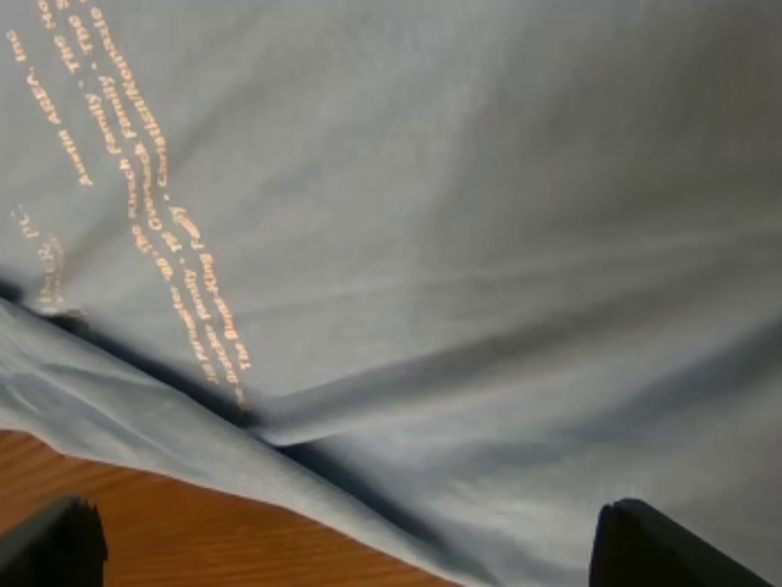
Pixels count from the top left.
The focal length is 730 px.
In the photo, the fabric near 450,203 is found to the right of the gripper.
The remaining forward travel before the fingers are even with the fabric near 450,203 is 13.3 cm.
